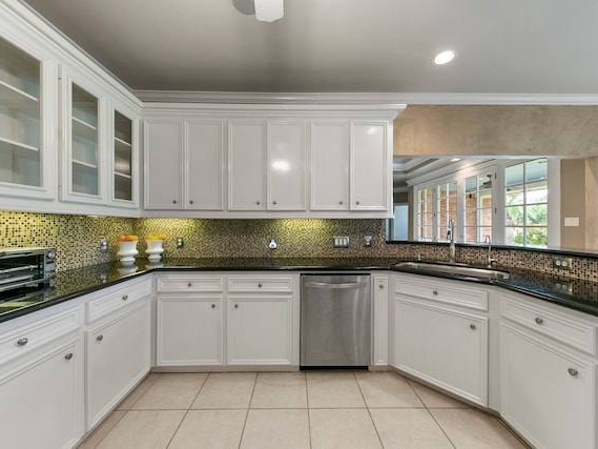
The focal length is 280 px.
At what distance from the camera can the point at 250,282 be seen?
2445 mm

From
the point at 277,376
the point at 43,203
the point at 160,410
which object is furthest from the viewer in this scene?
the point at 277,376

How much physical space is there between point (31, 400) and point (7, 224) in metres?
1.12

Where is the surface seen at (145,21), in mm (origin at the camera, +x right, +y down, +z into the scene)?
(-1113, -1470, 2014)

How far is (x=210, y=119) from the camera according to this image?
2669 millimetres

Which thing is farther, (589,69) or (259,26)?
(589,69)

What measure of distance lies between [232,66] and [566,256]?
9.82ft

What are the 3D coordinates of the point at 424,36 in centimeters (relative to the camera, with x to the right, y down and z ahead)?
(97, -146, 219)

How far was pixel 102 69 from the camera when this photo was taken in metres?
2.05

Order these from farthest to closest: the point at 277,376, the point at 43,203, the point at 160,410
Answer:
the point at 277,376
the point at 160,410
the point at 43,203

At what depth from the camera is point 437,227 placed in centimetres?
506

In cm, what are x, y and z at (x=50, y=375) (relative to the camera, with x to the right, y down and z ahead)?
(-123, 75, 137)

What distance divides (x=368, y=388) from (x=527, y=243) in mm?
3237

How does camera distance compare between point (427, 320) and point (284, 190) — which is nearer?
point (427, 320)

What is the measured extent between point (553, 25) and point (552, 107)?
1.32 meters

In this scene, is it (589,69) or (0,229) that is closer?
(0,229)

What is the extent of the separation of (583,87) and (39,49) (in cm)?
464

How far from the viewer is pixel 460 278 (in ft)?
6.65

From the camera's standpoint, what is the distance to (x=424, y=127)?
3.06 m

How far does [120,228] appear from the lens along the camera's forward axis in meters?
2.85

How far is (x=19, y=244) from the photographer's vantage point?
1.80 m

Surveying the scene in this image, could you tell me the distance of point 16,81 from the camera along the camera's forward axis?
148cm

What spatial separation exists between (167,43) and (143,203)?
1.39m
